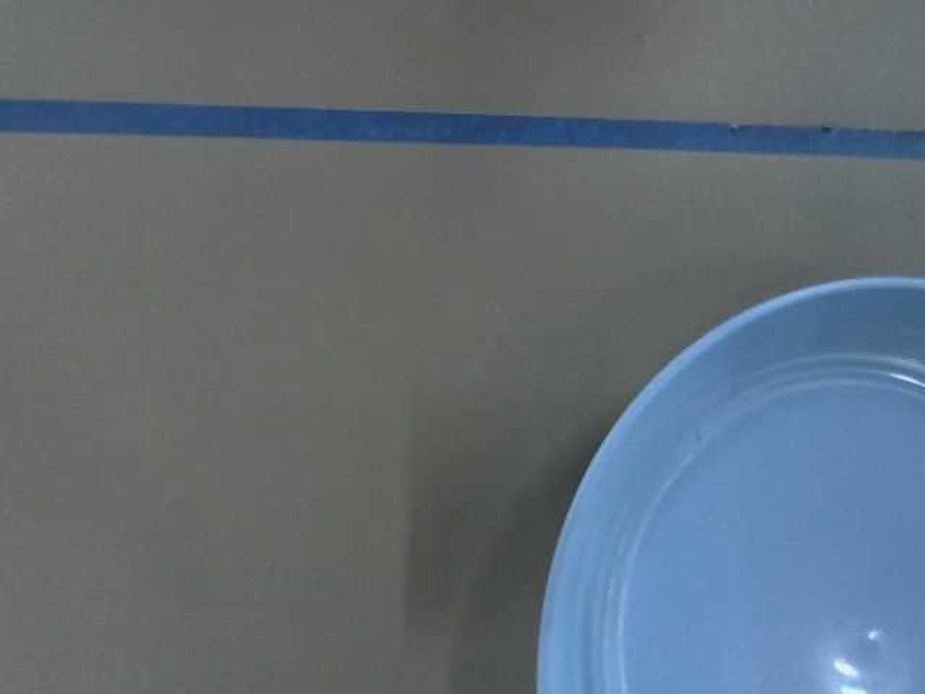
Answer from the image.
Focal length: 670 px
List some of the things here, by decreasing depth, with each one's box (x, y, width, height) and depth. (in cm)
blue tape strip: [0, 100, 925, 59], 19.0 cm
light blue plate: [539, 278, 386, 416], 19.0 cm

